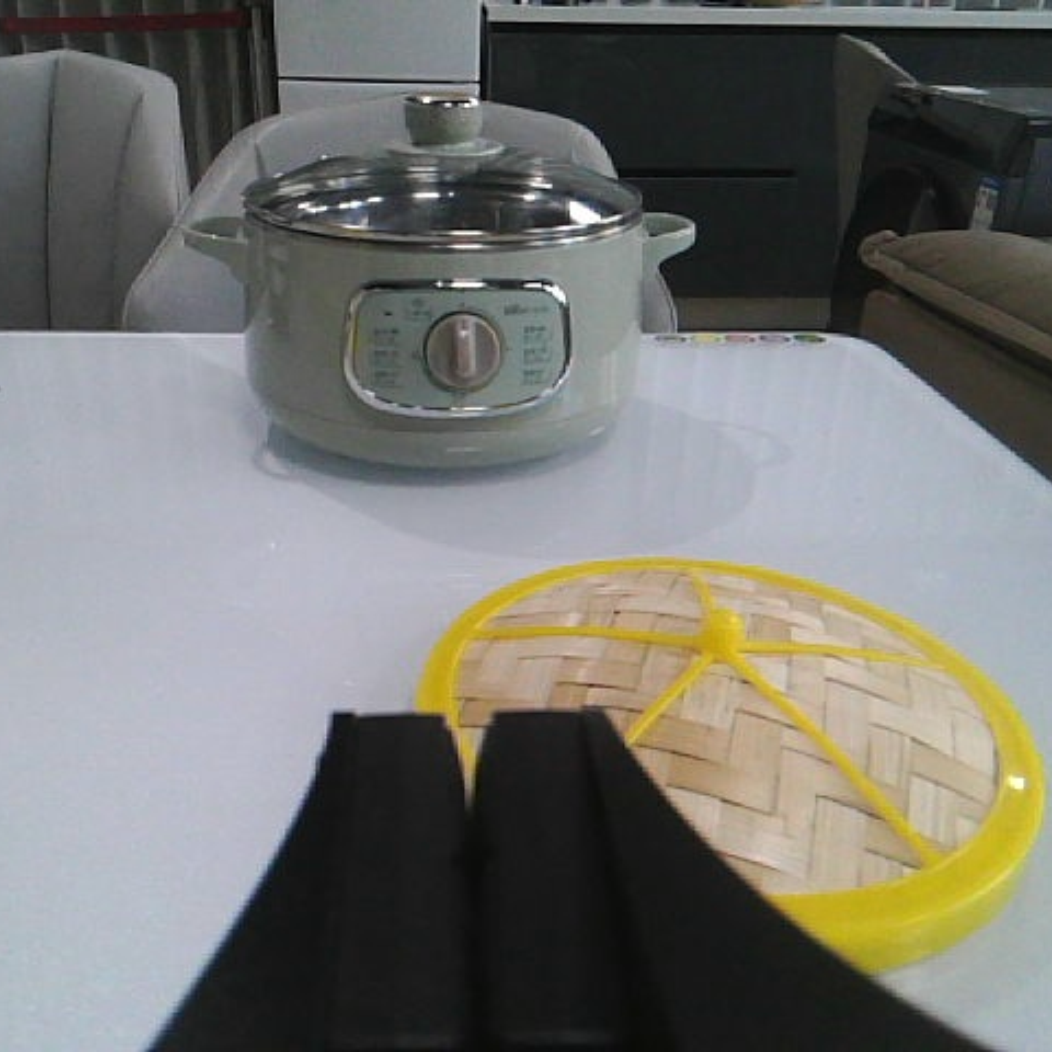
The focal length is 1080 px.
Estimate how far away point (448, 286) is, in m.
0.56
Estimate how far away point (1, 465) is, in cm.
63.4
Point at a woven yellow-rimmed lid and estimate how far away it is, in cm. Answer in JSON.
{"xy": [750, 746], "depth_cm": 35.6}
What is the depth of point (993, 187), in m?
1.73
